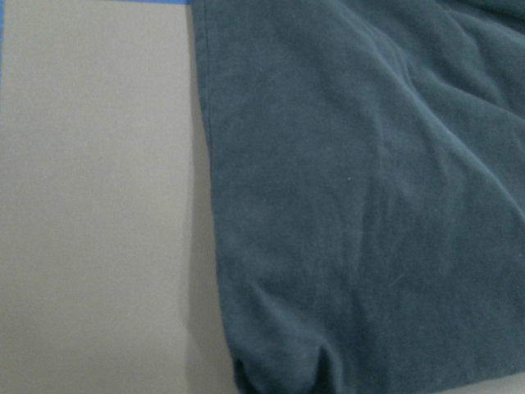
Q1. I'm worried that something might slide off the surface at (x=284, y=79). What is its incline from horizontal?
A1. 12°

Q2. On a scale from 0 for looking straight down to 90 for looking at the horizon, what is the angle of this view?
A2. 22°

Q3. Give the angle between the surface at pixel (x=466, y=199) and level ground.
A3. 10°

